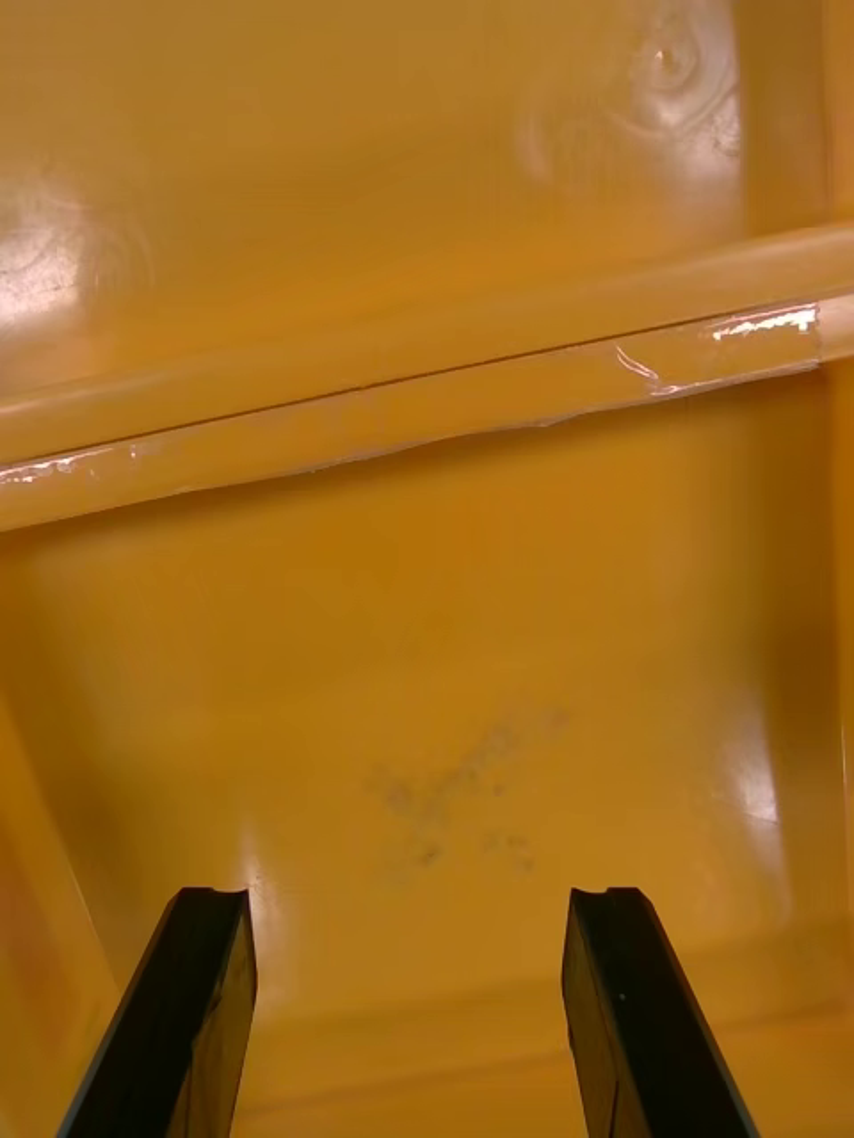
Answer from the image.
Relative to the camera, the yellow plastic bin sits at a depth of 6.5 inches.
